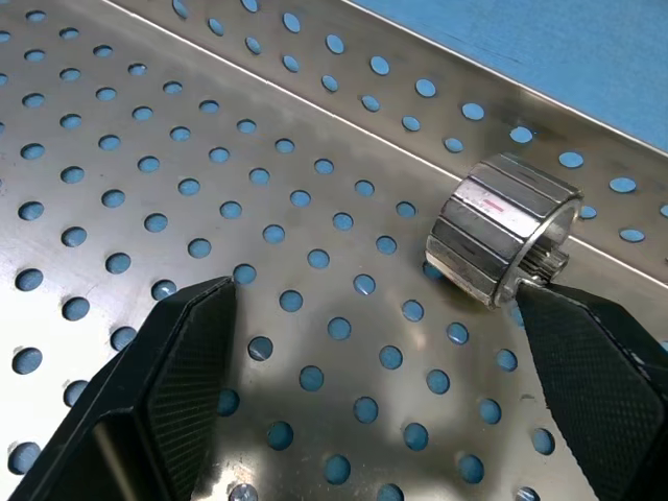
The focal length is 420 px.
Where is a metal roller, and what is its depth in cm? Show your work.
Position in the image: (503, 231)
Opposite edges: (473, 296), (538, 169)
Span in pixels = sqrt((538 - 473)^2 + (296 - 169)^2) = 143 px
Real span ≈ 3.4 cm
Depth = focal length * real span / span in pixels = 420 * 3.4 / 143 = 10.0 cm
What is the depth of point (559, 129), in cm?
10.3
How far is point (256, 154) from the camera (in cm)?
12.0
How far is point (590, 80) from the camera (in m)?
0.147
